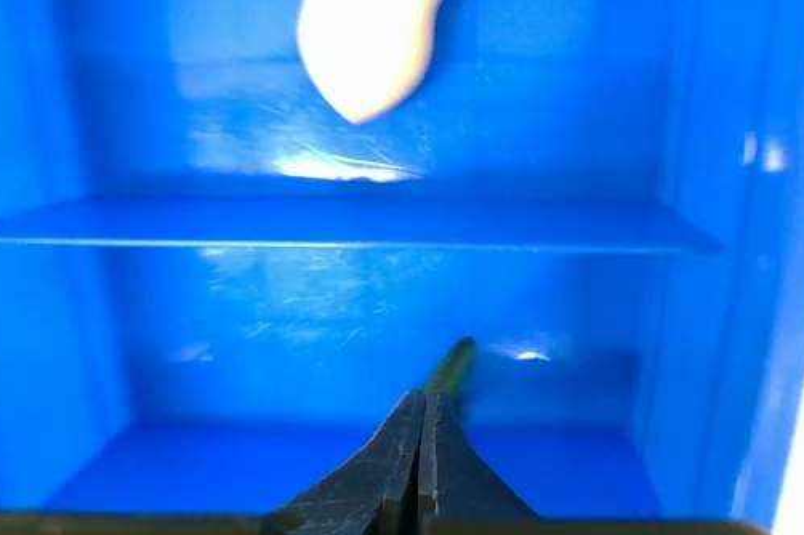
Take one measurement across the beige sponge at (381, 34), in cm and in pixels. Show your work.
Actual size ≈ 3.5 cm
Endpoints: (297, 34), (433, 34)
Apparent size = 433 - 297 = 136 px
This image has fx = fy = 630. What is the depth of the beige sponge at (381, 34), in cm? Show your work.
Depth = focal length * actual size / apparent size = 630 * 3.5 / 136 = 16.2 cm
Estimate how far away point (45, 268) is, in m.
0.188
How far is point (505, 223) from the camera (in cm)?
16.5
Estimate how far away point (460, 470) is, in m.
0.095
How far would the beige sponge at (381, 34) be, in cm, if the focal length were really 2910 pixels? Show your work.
Depth = focal length * actual size / apparent size = 2910 * 3.5 / 136 = 74.9 cm
